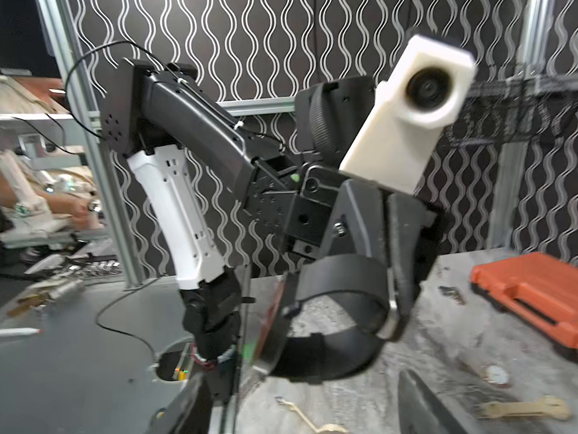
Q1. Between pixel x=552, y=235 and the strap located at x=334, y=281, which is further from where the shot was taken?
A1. Pixel x=552, y=235 is further away.

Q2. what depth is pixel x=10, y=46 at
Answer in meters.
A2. Somewhere near 0.666m.

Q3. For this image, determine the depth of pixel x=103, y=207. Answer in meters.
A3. Maybe 0.693m.

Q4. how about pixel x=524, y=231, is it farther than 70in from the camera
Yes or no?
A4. No

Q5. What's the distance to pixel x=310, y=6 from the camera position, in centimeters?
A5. Around 62.2cm.

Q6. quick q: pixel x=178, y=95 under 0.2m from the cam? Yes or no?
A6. No

